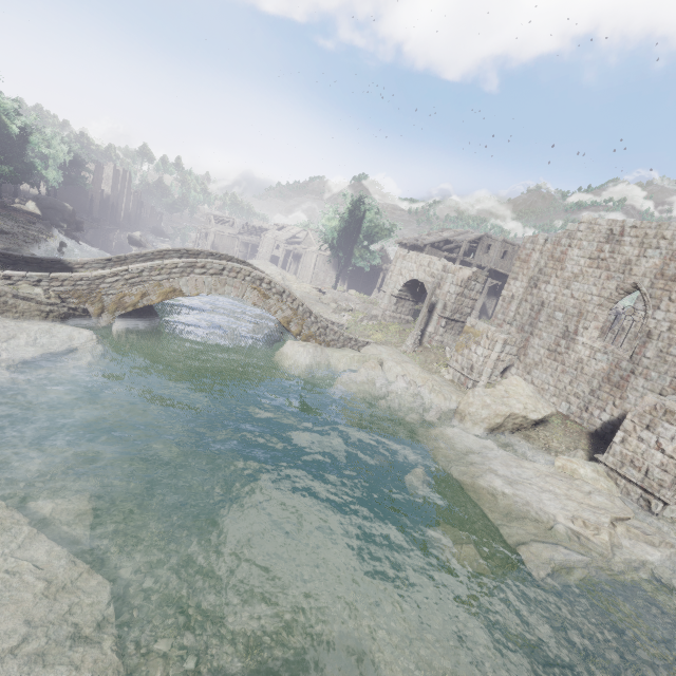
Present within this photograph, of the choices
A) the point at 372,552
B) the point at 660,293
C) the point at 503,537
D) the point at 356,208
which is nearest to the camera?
the point at 372,552

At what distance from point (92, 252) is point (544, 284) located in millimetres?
41670

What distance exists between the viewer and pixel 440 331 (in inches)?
957

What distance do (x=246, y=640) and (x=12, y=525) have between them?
494 cm

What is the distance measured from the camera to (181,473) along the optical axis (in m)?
9.69

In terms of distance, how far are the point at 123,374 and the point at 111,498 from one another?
6646 millimetres

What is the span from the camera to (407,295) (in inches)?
1136

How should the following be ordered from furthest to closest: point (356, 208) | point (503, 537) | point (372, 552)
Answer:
point (356, 208) → point (503, 537) → point (372, 552)

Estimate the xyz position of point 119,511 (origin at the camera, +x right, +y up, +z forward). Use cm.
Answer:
(-513, -408, 795)

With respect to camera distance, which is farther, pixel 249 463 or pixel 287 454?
pixel 287 454

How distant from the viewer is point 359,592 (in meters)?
7.64

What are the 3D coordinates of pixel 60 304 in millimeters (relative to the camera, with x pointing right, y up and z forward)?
(-11356, 1363, 13844)

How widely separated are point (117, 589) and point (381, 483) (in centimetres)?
744

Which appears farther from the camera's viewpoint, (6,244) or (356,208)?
(356,208)

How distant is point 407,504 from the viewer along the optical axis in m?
10.6

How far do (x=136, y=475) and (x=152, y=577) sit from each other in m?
3.10

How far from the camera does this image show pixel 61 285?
14258 mm

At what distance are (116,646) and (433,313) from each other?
22.9m

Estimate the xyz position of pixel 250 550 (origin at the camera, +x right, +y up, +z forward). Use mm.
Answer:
(-2053, -5015, 7965)

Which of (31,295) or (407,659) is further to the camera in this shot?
(31,295)

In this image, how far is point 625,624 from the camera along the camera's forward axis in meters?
7.99

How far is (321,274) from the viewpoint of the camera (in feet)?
170

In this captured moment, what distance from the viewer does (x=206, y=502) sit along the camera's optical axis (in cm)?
897
